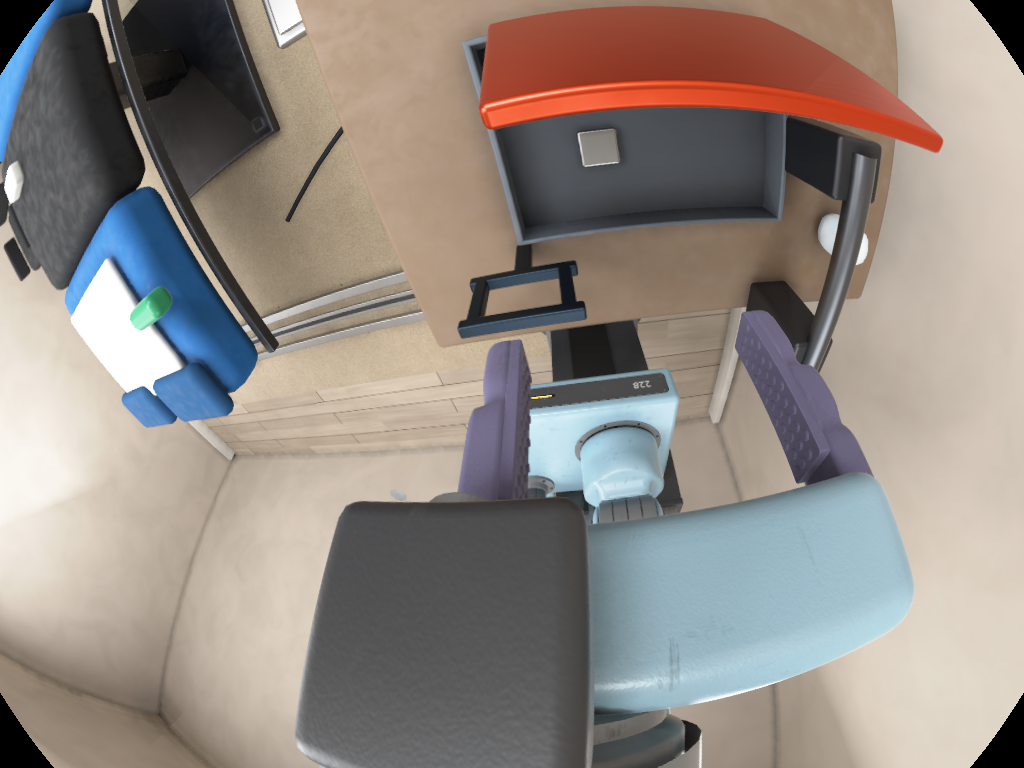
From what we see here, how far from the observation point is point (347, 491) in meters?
2.174

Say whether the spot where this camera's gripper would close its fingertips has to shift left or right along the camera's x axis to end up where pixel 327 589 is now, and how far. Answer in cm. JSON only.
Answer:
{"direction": "left", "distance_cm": 2.7}

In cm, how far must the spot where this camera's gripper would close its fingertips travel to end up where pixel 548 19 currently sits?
28.6

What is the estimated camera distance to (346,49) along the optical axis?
10.00 inches

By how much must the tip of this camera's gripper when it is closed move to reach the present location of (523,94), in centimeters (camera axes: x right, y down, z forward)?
(-0.1, -10.5, -0.8)

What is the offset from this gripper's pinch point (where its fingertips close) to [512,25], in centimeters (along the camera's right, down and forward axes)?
(-0.5, -27.7, 6.7)

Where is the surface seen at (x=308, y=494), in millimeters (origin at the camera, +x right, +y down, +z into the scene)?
(-1462, 794, 2223)

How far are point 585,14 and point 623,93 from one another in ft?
0.635

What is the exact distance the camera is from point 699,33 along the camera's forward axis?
12.6 centimetres

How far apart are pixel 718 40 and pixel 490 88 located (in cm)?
15.3

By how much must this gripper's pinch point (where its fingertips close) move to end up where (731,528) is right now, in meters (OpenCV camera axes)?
(0.029, 0.032, -0.072)

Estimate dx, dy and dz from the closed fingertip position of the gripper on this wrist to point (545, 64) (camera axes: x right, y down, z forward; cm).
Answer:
(1.0, -14.2, 0.5)

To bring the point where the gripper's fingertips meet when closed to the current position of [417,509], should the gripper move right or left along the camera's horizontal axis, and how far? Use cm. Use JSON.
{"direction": "left", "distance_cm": 1.6}

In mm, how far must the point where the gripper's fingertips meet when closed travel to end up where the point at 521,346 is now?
8

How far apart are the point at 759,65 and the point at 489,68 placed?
0.461 feet

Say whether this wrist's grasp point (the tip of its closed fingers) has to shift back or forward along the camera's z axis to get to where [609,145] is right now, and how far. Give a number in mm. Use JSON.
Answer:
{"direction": "forward", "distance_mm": 209}

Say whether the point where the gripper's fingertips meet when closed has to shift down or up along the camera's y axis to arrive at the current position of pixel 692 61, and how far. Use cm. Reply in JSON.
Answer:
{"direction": "up", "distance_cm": 14.1}

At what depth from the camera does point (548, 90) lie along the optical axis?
0.108m

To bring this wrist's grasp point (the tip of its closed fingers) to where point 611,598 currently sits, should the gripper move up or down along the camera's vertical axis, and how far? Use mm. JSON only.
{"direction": "down", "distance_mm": 40}

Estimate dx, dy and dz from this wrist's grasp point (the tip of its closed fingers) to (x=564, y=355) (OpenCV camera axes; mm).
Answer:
(159, -80, 1002)
